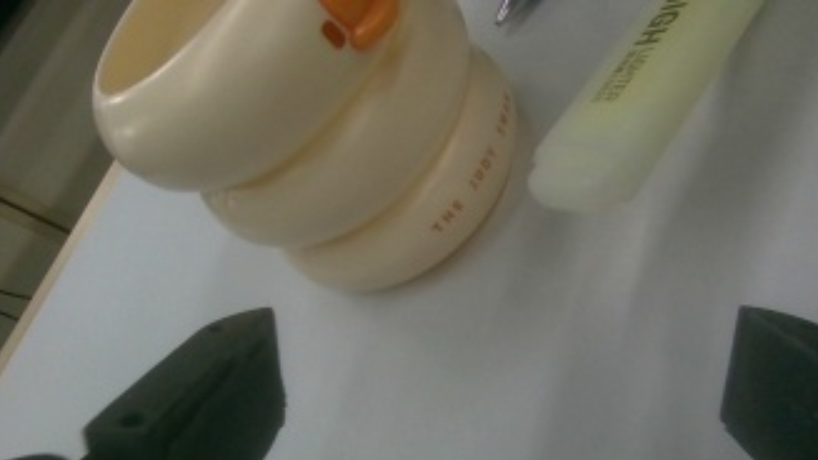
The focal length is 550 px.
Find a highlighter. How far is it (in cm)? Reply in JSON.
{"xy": [601, 151], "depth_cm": 11.0}
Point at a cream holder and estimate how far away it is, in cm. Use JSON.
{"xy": [283, 106], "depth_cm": 12.4}
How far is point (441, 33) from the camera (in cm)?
14.8
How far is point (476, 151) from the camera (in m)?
0.164
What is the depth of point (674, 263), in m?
0.146
